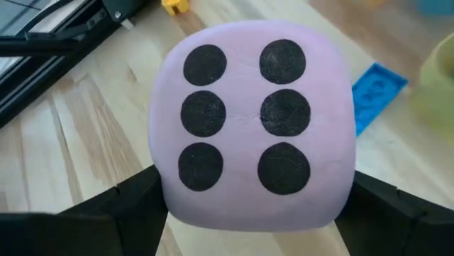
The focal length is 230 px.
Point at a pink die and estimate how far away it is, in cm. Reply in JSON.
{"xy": [251, 139], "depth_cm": 8.0}
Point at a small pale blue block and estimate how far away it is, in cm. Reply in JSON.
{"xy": [380, 84], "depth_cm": 20.2}
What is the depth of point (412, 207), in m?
0.063
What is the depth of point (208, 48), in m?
0.084
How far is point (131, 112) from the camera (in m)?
0.298
